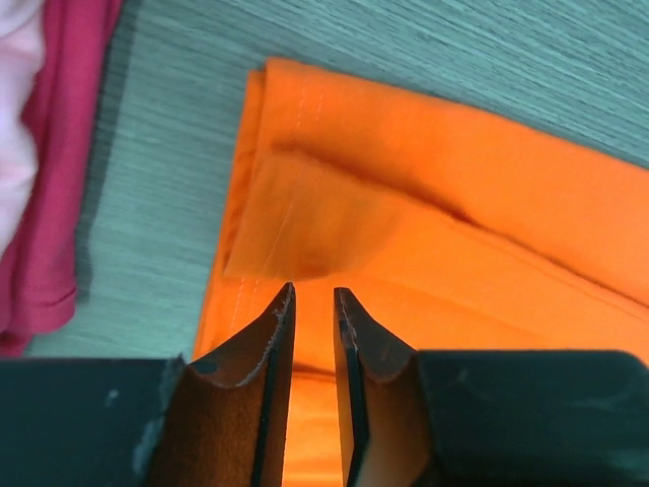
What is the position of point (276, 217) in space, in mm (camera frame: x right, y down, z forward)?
(-18, -10, 147)

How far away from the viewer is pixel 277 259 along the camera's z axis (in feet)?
0.51

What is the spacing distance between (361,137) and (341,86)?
1.9cm

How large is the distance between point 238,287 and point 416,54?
4.48 inches

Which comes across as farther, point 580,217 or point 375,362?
point 580,217

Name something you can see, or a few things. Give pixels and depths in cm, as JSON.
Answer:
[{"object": "orange cloth", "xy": [426, 203], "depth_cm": 15.7}, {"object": "magenta cloth", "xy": [46, 203], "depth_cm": 12.8}]

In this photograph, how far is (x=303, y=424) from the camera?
0.631ft

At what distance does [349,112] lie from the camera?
141 mm

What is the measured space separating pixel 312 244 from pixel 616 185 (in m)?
0.14

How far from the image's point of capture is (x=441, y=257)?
0.16 m

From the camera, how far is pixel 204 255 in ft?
0.53

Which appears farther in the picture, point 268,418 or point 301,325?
point 301,325

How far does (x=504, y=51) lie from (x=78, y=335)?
0.21 meters

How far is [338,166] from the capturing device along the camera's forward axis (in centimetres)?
14.9

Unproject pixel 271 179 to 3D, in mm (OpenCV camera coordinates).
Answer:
(-19, -24, 141)

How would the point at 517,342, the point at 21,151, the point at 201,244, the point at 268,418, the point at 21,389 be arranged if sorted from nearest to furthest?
the point at 21,389
the point at 268,418
the point at 21,151
the point at 201,244
the point at 517,342

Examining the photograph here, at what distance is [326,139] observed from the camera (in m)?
0.14

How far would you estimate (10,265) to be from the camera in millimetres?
132
